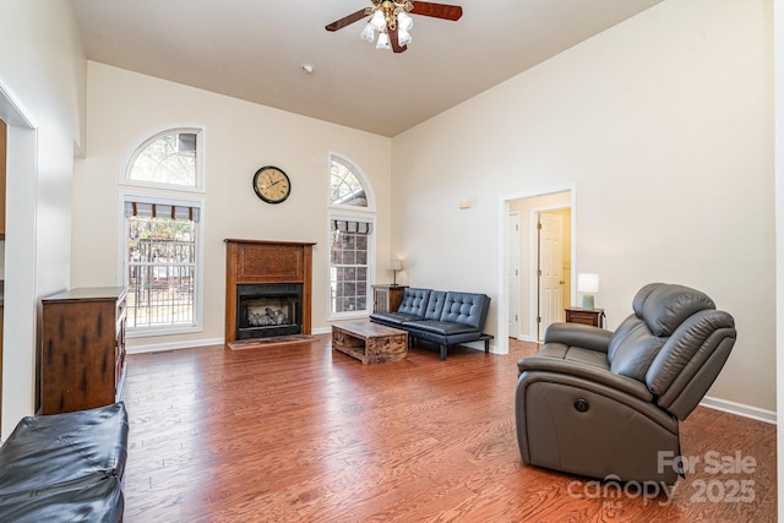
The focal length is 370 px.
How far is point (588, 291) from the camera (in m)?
3.846
